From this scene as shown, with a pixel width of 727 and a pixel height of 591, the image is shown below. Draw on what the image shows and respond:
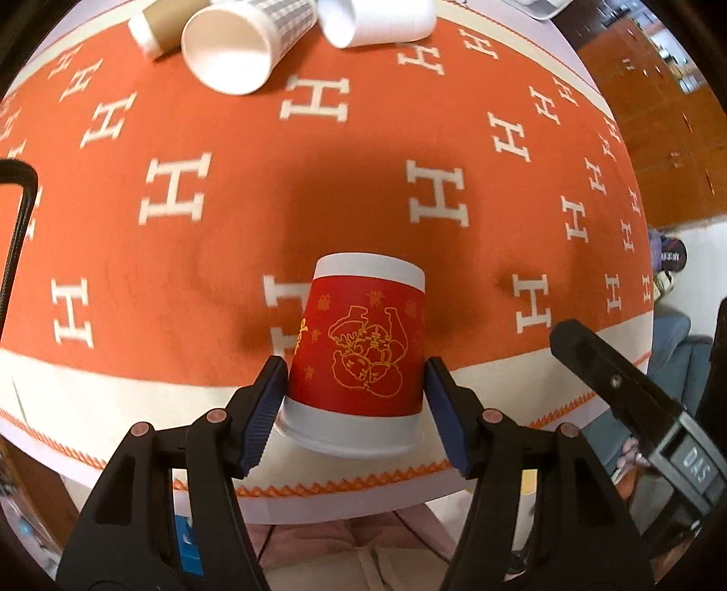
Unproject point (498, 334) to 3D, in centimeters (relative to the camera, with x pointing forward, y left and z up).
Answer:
(18.7, -10.5, -3.6)

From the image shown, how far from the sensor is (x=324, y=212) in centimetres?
16.3

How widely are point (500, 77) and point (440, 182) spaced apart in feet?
0.628

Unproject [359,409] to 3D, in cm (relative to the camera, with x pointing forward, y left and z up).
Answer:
(9.3, -0.1, -4.4)

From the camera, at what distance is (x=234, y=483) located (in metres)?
0.136

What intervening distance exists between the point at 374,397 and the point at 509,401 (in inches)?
6.16

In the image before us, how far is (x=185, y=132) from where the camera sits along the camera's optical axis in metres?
0.143

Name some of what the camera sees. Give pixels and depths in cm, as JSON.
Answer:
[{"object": "red paper cup", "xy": [358, 355], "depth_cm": 10.0}]

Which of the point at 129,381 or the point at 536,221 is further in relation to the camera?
the point at 536,221

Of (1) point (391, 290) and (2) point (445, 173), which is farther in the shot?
(2) point (445, 173)

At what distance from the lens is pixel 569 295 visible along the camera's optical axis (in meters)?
0.212

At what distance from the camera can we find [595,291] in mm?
226

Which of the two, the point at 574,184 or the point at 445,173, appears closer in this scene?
the point at 445,173

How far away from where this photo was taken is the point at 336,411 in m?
0.093

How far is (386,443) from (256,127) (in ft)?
0.627

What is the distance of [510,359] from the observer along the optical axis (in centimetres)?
18.9

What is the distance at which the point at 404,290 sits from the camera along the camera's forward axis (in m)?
0.112

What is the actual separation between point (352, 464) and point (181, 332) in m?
0.135
